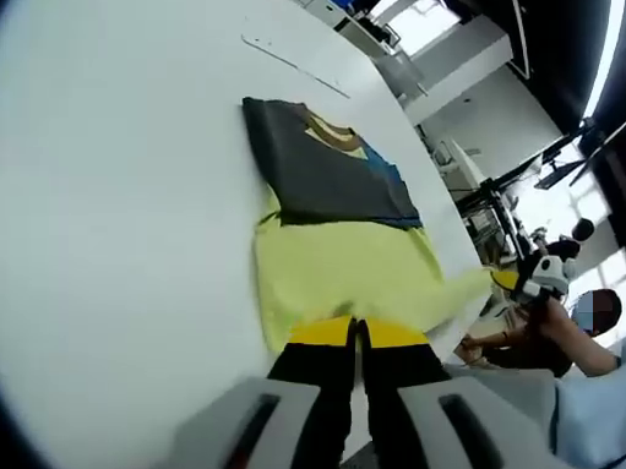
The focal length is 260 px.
**Question:** At what distance from the camera does the point at (250, 355) appear? Use mm. Just the number.
**Answer:** 172

**Question:** Let me know the depth of the point at (460, 174). Use mm. Just the number.
**Answer:** 2124

**Question:** Estimate depth: the point at (278, 196). Use mm. Just the number.
**Answer:** 241

